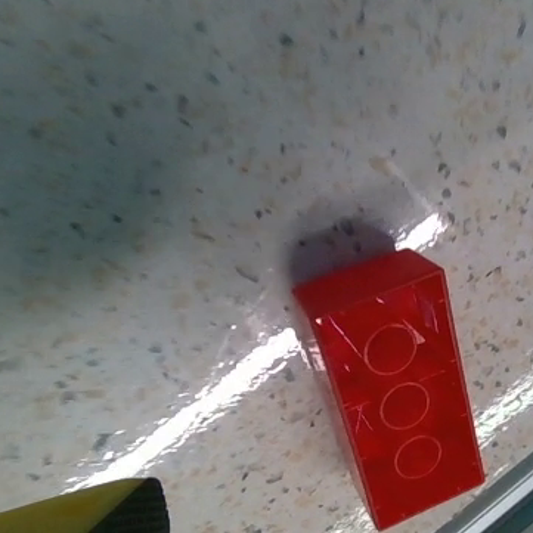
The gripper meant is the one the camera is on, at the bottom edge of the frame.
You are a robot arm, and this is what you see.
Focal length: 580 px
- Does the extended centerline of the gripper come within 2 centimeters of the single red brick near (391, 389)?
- Yes
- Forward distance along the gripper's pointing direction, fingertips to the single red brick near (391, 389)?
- 0.042 meters
